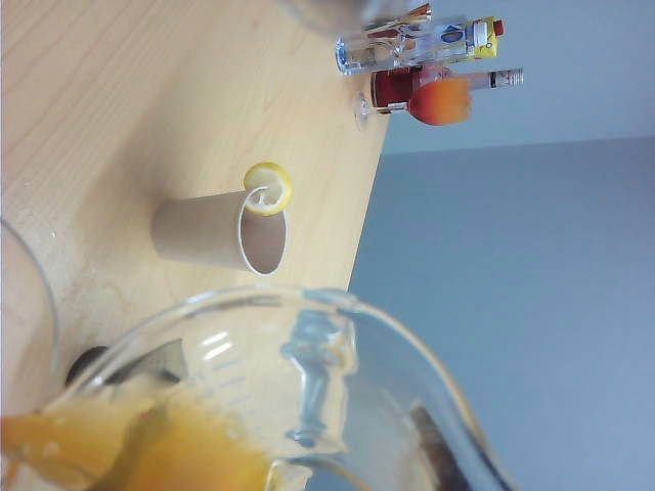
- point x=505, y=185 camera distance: 2.26m
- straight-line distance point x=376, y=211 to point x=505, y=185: 0.64m
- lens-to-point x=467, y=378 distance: 1.71m
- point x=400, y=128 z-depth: 2.49m
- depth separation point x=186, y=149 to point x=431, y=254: 1.69m
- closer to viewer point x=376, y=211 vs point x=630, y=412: point x=630, y=412
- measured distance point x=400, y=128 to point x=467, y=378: 1.36m
